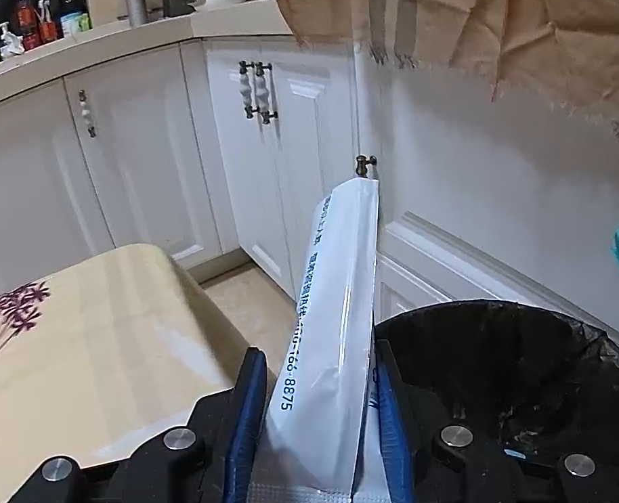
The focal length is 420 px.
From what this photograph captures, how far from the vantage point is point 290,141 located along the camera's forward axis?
75.0 cm

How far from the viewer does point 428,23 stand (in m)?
0.321

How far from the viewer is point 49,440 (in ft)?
0.561

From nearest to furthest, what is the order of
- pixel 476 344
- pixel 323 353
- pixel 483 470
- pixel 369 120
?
pixel 483 470, pixel 323 353, pixel 476 344, pixel 369 120

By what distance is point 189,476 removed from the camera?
0.067m

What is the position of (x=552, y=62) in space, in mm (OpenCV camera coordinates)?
(178, -139, 244)

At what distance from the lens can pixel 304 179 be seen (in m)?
0.762

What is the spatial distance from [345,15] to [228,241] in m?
0.921

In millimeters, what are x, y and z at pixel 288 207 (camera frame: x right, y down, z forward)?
(-45, -93, 874)

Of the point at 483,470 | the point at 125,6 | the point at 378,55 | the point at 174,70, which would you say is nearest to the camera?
the point at 483,470

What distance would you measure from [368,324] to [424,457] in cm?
4.3

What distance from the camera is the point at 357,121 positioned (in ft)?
1.843

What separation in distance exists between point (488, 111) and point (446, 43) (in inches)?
3.85

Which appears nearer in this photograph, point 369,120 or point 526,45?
point 526,45

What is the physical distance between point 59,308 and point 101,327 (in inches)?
2.03

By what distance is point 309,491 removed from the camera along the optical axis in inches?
3.21

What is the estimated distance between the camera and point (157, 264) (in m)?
0.295

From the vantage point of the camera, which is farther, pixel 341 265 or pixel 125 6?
pixel 125 6

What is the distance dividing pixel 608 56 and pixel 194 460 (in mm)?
317

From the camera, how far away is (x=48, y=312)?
0.849 ft

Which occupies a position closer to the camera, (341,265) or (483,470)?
(483,470)

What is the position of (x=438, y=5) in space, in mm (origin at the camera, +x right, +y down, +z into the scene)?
(111, -214, 302)

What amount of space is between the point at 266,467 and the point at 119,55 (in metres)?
0.998
